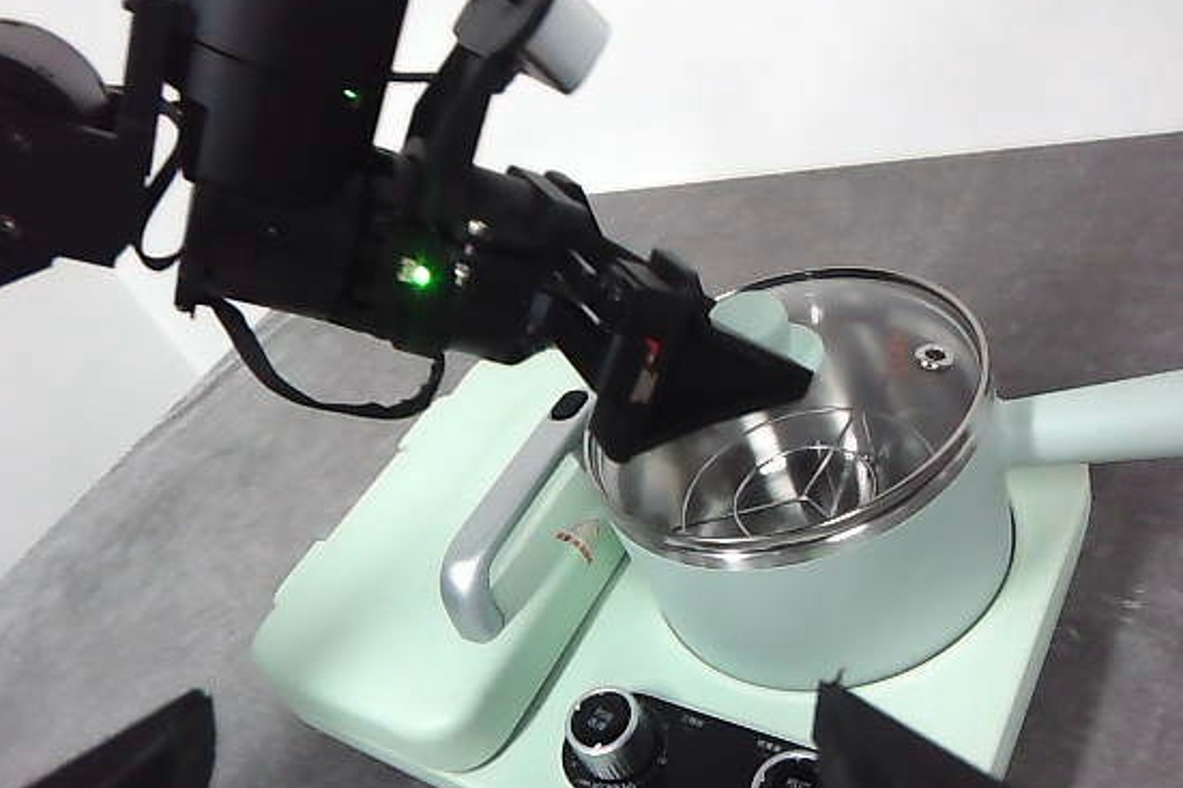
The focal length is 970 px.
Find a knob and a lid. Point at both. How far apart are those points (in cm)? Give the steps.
Knob: at (612, 737), depth: about 39.1 cm
Lid: at (784, 484), depth: about 38.4 cm
Offset in the image plane: about 12.3 cm
Depth offset = 39.1 - 38.4 = 0.7 cm
Distance = sqrt(offset in the image plane^2 + depth offset^2) = sqrt(12.3^2 + 0.7^2) = 12.3 cm
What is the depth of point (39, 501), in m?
1.532
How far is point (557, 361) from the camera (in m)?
0.573
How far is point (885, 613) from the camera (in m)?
0.354
